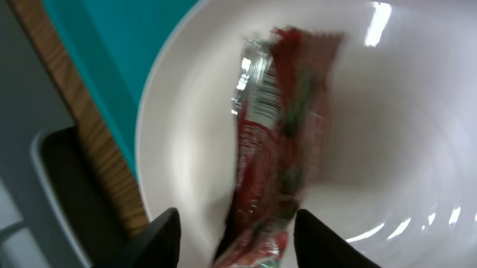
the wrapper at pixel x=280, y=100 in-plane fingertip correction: 1.6 centimetres right, 4.6 centimetres up.
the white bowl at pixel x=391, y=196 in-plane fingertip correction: 6.5 centimetres right, 0.5 centimetres up.
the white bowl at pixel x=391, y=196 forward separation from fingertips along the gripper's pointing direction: 0.9 centimetres.
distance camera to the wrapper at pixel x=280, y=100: 8.7 centimetres.
